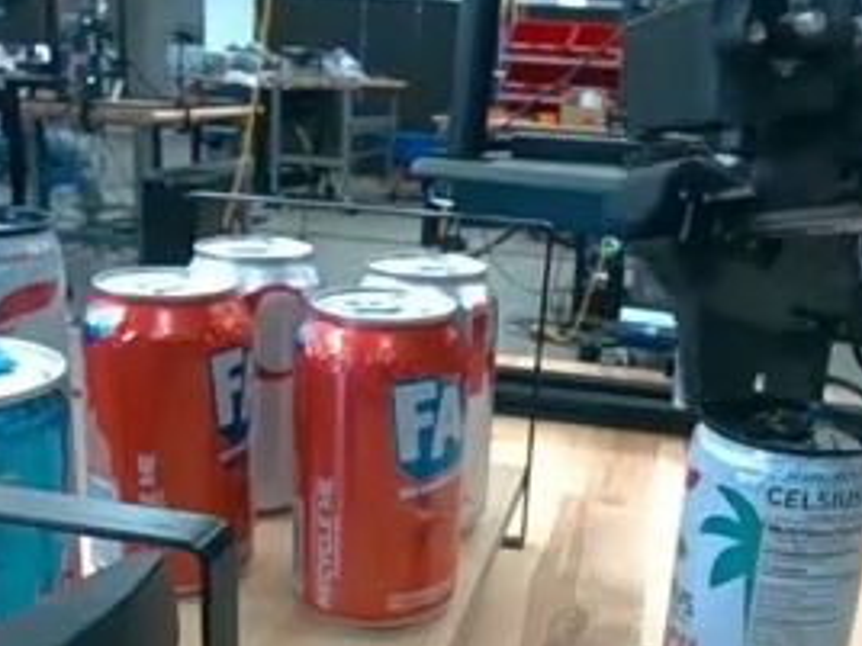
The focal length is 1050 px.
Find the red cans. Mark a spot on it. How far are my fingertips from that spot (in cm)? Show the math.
Where the fingertips would meet: at (553, 606), depth ≈ 11.0 cm
Red cans: at (381, 451), depth ≈ 37.2 cm
Forward = object depth − fingertip depth = 37.2 − 11.0 = 26.2 cm
Right of the fingertips ≈ -3.7 cm
Down from the fingertips ≈ -0.9 cm
Straight-line distance = √(forward² + right² + down²) = √(26.2² + (-3.7)² + (-0.9)²) = 26.5 cm
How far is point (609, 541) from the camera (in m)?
0.605
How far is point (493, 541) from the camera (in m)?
0.493
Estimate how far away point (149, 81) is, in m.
4.737
